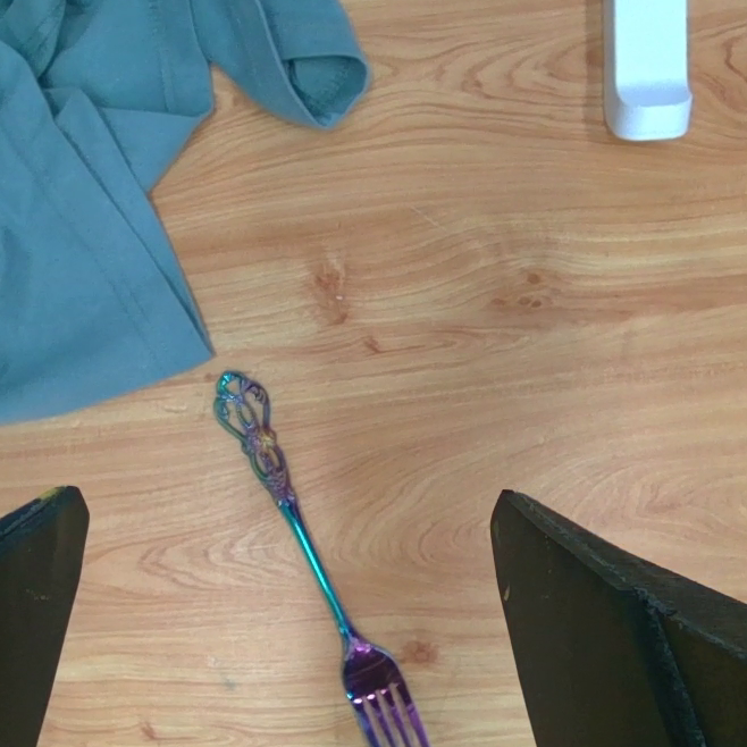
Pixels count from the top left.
Prompt: How far is the fork located at (327,590) from my fingertips? In mm, please.
Response: 196 millimetres.

